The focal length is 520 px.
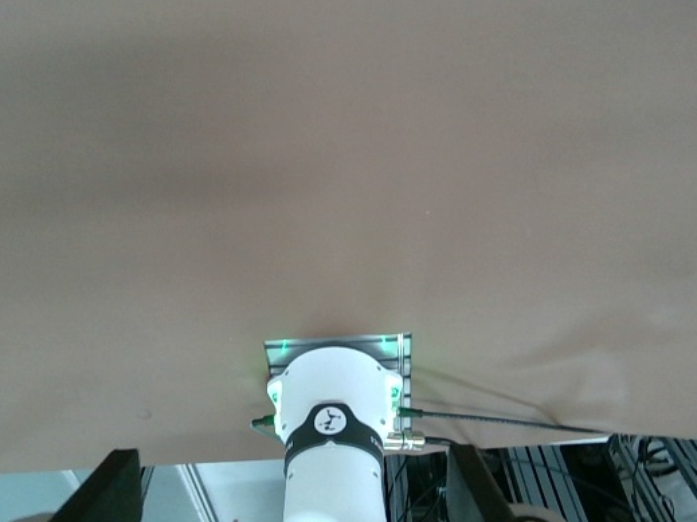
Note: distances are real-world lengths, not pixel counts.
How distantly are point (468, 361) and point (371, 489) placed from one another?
23.0cm

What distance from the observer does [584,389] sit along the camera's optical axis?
758 mm

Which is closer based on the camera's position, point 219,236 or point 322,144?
point 322,144

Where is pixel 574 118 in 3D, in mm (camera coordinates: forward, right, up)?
(521, 223, 141)

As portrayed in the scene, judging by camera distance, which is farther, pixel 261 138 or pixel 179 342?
pixel 179 342

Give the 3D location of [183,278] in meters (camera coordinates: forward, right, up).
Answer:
(0.621, -0.199, -0.021)

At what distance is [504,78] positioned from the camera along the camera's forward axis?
49.5 centimetres

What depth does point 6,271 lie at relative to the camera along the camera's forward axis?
1.984 feet

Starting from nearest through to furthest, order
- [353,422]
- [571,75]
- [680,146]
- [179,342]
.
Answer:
1. [571,75]
2. [680,146]
3. [353,422]
4. [179,342]

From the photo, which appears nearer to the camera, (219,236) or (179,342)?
(219,236)

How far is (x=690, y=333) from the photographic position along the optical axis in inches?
27.41

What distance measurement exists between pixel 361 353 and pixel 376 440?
0.385 feet

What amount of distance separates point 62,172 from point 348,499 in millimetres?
456

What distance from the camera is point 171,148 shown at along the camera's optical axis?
0.52 m

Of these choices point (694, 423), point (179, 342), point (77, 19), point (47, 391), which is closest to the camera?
point (77, 19)

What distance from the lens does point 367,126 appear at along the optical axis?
1.700 feet

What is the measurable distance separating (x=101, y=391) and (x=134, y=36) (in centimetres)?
50.1

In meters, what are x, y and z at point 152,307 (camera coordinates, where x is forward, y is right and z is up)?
(0.646, -0.247, -0.059)

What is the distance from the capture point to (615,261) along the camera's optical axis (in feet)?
2.04

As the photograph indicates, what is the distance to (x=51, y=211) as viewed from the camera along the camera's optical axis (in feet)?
1.84

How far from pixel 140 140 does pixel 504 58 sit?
0.36 metres

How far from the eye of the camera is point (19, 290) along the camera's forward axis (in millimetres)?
623

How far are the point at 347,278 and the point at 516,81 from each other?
283 mm
